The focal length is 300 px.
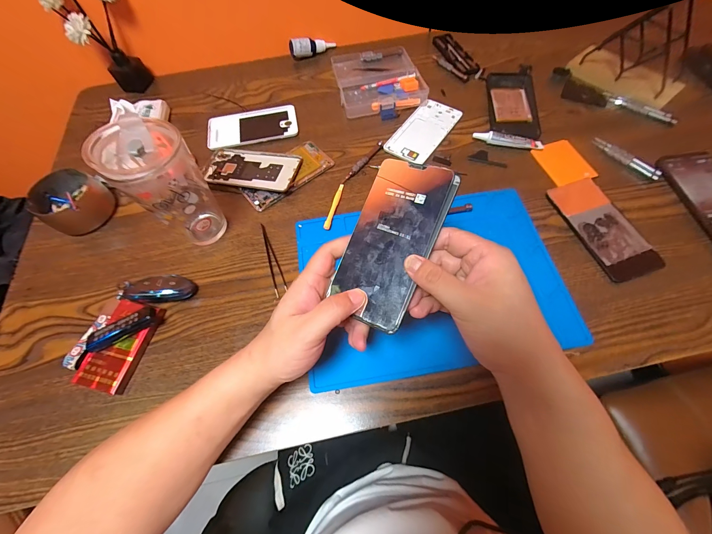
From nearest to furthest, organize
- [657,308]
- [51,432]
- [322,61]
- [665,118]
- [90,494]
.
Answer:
[90,494], [51,432], [657,308], [665,118], [322,61]

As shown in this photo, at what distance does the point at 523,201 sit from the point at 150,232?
544 millimetres

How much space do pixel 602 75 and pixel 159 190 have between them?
730 mm

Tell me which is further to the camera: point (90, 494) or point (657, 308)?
point (657, 308)

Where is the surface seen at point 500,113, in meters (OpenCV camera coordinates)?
(0.244, -0.260, 0.511)

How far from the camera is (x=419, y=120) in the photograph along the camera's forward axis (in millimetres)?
514

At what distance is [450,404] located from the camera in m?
0.322

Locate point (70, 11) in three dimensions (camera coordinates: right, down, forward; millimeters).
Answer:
(-461, -412, 487)

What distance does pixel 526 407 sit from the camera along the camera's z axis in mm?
234

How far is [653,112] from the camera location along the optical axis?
0.489 metres

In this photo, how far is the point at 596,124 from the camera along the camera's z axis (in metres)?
0.496

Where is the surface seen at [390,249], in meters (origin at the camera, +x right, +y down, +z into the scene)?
(0.030, -0.016, 0.268)

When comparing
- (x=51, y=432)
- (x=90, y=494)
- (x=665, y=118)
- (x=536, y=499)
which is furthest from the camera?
(x=665, y=118)

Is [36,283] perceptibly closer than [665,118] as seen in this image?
Yes

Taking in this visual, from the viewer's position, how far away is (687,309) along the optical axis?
35.7 centimetres

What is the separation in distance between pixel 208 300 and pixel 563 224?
0.484 metres

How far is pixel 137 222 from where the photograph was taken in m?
0.449

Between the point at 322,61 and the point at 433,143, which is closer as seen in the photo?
the point at 433,143

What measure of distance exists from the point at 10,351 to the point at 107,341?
138mm

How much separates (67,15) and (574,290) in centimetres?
85.7

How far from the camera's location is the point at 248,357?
0.863 ft

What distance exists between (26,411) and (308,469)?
37.7 centimetres

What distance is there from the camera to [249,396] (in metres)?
0.264
